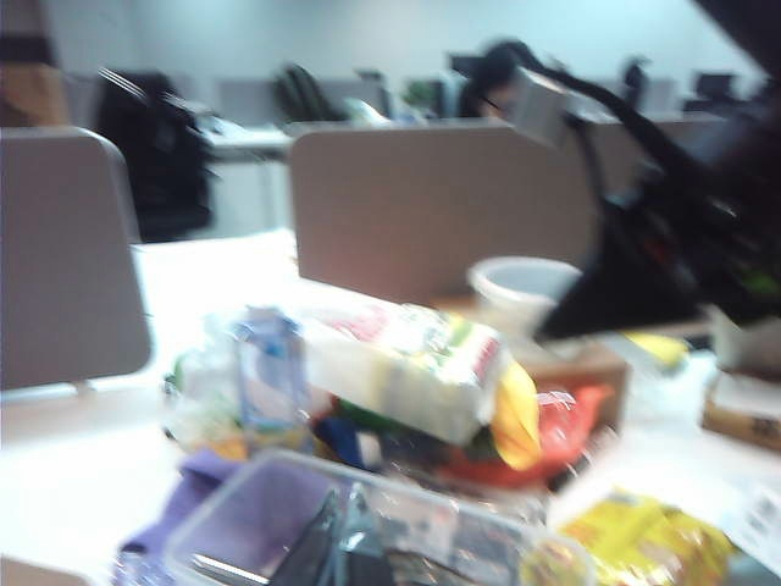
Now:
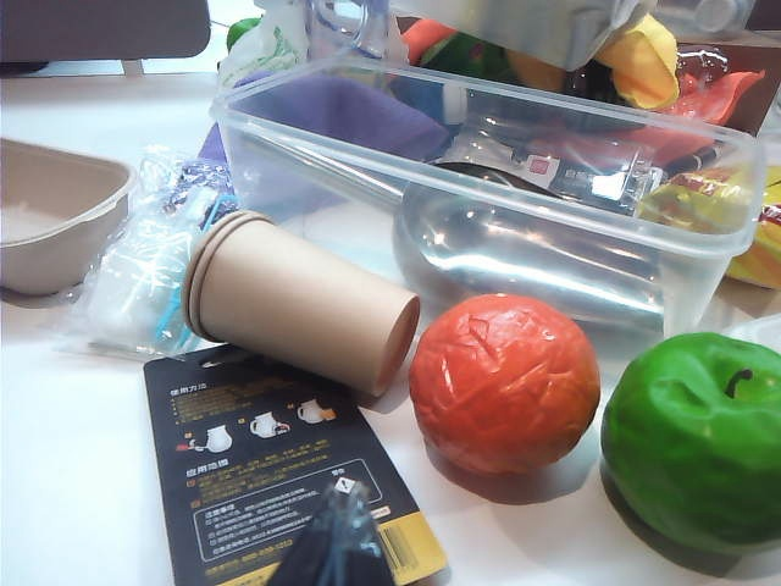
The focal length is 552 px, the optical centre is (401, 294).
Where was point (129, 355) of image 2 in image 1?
out of view
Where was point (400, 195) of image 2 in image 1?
out of view
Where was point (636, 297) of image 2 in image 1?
out of view
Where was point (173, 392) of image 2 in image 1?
out of view
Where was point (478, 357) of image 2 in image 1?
out of view
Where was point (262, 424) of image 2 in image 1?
out of view
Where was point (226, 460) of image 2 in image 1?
out of view
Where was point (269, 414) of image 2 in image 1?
out of view
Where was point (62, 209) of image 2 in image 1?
out of view
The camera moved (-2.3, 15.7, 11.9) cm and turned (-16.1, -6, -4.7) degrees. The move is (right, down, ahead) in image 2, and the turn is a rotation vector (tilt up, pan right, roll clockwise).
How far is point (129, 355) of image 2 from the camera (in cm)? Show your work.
Match in image 1: out of view, so can't triangulate
Depth by eye ≈ 29.9 cm
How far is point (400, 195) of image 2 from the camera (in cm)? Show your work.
Match in image 1: out of view, so can't triangulate
Depth by eye ≈ 27.0 cm
